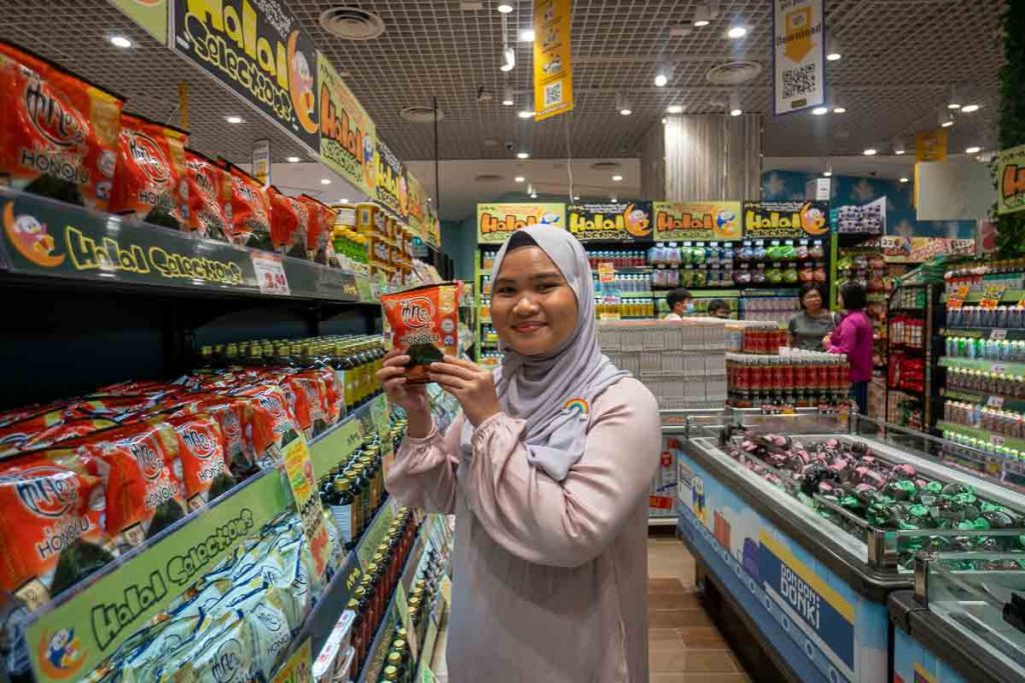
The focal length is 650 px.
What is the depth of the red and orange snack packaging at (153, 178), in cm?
108.0
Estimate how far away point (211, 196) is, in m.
1.298
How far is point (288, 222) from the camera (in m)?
1.760
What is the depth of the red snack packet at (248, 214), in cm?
151.4
